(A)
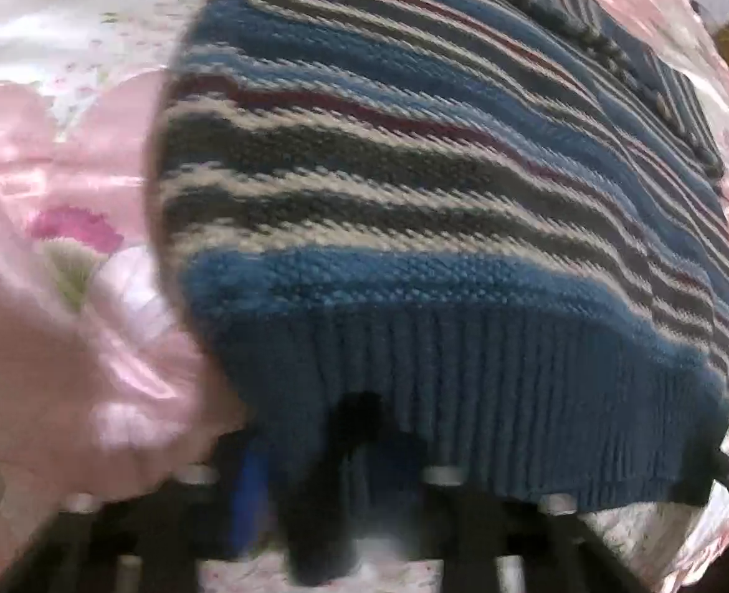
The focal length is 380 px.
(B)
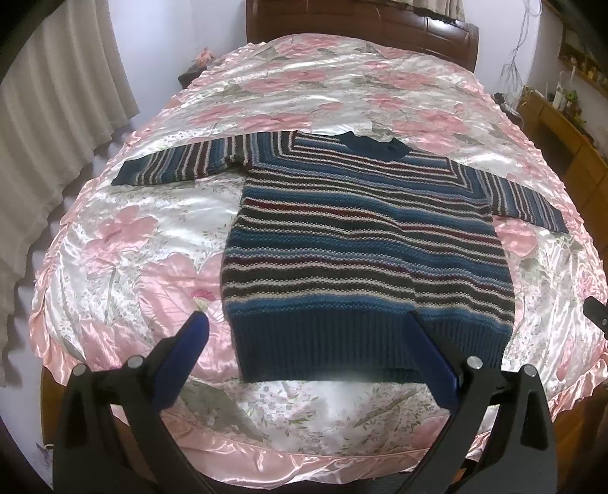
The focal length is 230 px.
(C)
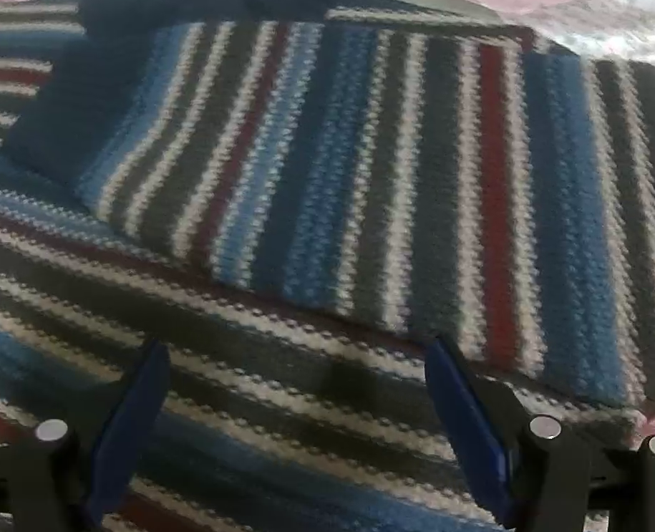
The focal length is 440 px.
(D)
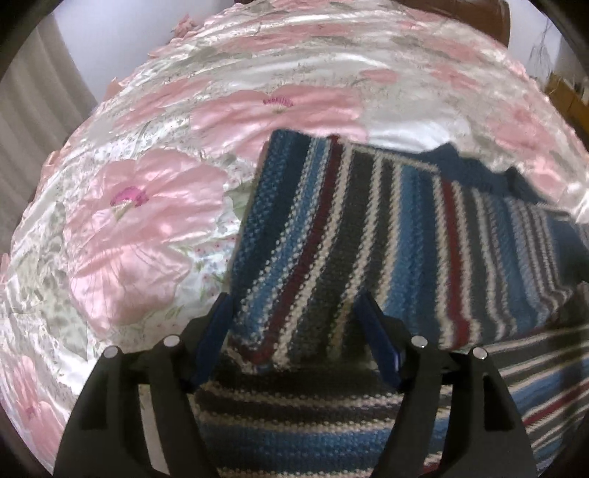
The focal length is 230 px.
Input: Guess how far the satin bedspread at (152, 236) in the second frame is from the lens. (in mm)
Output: Roughly 343 mm from the viewpoint.
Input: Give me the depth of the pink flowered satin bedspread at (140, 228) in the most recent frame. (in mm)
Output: I'd say 160 mm.
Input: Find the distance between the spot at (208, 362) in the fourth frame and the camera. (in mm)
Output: Close to 74 mm.
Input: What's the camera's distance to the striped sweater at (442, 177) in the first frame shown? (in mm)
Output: Its depth is about 119 mm.
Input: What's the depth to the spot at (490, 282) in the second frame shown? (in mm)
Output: Somewhere near 303 mm.
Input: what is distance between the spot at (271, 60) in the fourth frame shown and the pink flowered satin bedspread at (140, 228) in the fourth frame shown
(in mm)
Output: Somewhere around 358 mm.
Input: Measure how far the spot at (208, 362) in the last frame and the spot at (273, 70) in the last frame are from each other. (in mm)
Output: Around 384 mm, point to point.
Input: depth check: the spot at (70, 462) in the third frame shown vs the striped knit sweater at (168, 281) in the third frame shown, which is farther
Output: I'd go with the striped knit sweater at (168, 281) in the third frame shown.
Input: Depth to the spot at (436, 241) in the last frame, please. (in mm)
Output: That's 145 mm.
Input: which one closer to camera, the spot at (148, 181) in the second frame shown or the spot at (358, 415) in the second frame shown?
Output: Pretty sure it's the spot at (358, 415) in the second frame shown.
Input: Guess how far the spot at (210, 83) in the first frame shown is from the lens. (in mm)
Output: About 109 mm.
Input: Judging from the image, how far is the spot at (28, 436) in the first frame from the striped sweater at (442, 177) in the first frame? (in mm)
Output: About 160 mm.
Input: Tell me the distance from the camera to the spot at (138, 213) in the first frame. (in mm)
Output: The depth is 105 mm.
